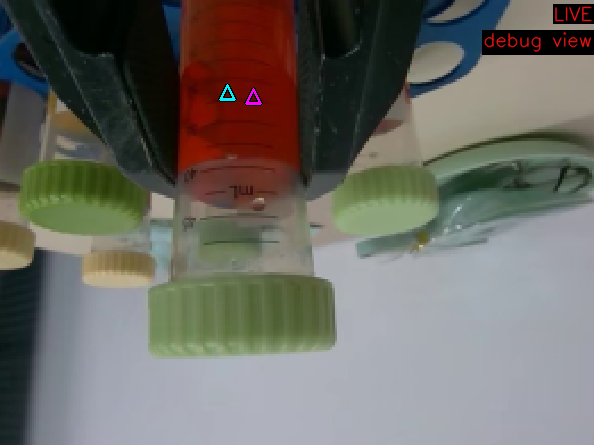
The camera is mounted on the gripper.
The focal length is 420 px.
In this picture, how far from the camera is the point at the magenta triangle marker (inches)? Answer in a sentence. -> The point at the magenta triangle marker sits about 3 in away.
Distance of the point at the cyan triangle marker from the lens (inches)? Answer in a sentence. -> That's 3 in.
